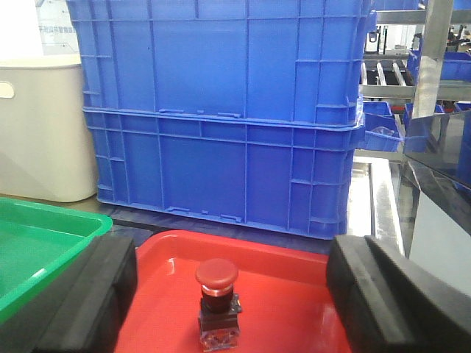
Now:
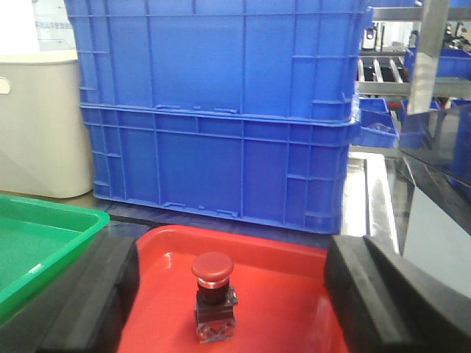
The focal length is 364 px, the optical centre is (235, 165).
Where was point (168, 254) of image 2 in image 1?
[171, 260]
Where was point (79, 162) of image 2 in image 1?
[83, 166]
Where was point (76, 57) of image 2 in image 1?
[79, 61]
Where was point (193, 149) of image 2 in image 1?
[196, 154]
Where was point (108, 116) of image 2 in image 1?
[112, 120]
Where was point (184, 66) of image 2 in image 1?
[187, 70]
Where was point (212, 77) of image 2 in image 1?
[215, 81]
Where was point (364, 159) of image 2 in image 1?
[369, 164]
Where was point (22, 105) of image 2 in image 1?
[26, 110]
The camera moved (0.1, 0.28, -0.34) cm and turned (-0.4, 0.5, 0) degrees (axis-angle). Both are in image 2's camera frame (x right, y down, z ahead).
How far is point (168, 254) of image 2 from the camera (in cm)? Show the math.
Same point in image 1: (171, 260)
Lens distortion: small
Without the rotation = (171, 260) rotated by (0.4, -0.5, 0) degrees = (168, 257)
Parallax in y = 257 - 254 = 3 px, too small to triangulate
Depth ≈ 46.5 cm
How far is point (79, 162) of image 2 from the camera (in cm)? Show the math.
Same point in image 1: (83, 166)
Lens distortion: small
Without the rotation = (83, 166) rotated by (0.4, -0.5, 0) degrees = (79, 163)
Parallax in y = 163 - 162 = 1 px, too small to triangulate
Depth ≈ 61.8 cm
